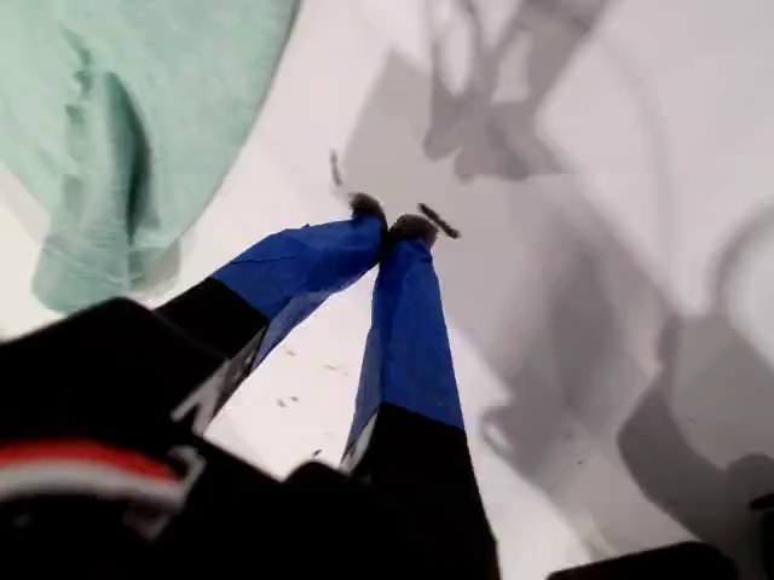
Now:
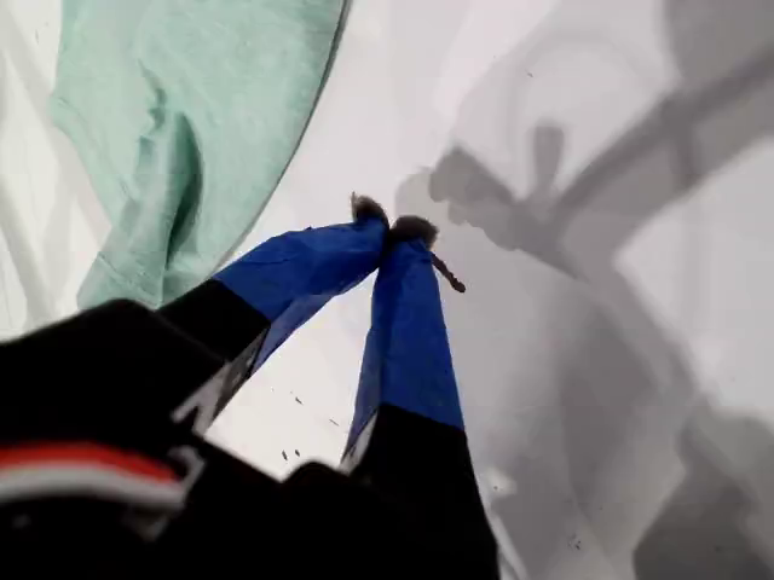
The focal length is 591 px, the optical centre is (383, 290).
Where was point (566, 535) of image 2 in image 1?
[560, 433]
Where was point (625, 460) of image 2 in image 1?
[610, 364]
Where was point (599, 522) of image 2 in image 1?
[589, 418]
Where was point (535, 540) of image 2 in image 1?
[532, 441]
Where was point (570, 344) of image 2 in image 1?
[556, 271]
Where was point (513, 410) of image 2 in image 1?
[506, 333]
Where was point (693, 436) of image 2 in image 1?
[669, 337]
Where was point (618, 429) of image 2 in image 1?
[603, 339]
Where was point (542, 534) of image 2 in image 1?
[539, 435]
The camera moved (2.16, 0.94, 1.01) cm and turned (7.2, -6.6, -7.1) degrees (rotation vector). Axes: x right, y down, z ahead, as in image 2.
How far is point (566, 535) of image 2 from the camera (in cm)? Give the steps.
Match in image 1: (560, 433)
Lens distortion: small
Corrected for the turn = (560, 433) rotated by (-7.2, 6.6, 7.1) degrees = (621, 550)
Shift in x = 621 - 566 = 55 px
Pixels from centre = 621 - 383 = 238 px
Depth = (focal length · move right - pixels from centre · move ahead) / shift = (591 · 2.16 - 238 · 1.01) / 55 = (1276.56 - 240.38) / 55 = 1036.18 / 55 = 18.8 cm
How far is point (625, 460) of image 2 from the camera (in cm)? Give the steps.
Match in image 1: (610, 364)
Lens distortion: small
Corrected for the turn = (610, 364) rotated by (-7.2, 6.6, 7.1) degrees = (683, 482)
Shift in x = 683 - 625 = 58 px
Pixels from centre = 683 - 383 = 300 px
Depth = (focal length · move right - pixels from centre · move ahead) / shift = (591 · 2.16 - 300 · 1.01) / 58 = (1276.56 - 303) / 58 = 973.56 / 58 = 16.8 cm
